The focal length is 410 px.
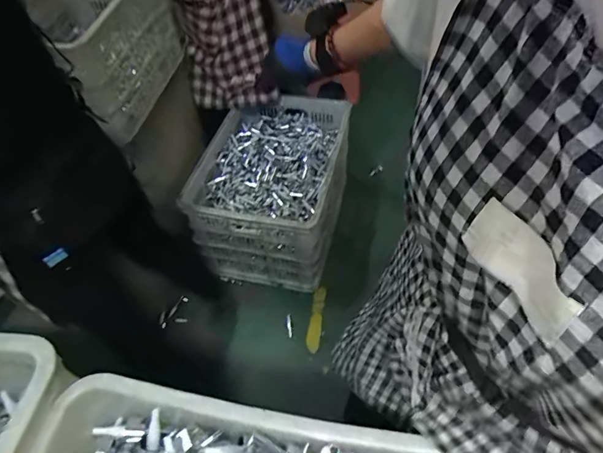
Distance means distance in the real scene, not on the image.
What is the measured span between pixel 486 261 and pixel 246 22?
1.456m

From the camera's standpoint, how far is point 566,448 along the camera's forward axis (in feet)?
0.952

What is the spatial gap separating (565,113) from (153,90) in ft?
4.368

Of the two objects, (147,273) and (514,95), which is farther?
(147,273)

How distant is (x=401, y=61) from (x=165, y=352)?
1825 mm

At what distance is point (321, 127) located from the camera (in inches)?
66.97

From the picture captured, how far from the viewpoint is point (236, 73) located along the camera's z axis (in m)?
1.601

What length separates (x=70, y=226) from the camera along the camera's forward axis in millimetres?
939

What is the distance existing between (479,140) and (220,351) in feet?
4.617

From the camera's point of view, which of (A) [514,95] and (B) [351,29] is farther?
(B) [351,29]

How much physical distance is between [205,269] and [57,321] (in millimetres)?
696

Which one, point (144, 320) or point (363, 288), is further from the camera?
point (363, 288)

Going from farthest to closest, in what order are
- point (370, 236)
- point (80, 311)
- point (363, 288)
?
point (370, 236)
point (363, 288)
point (80, 311)

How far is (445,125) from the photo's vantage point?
218 millimetres

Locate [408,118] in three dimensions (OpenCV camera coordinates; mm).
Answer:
(590, -595, 2249)

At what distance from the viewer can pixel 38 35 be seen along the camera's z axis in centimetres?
77.9

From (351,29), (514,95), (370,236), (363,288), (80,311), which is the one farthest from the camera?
(370,236)

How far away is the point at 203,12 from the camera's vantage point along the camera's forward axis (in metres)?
1.423

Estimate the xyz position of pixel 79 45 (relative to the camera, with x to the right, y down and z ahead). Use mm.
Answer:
(-503, -409, 924)

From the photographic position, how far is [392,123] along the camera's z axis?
2.196 meters

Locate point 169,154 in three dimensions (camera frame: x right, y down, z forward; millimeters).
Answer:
(-474, -258, 1468)

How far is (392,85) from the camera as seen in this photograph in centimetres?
220.6

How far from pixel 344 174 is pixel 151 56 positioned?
3.094 ft
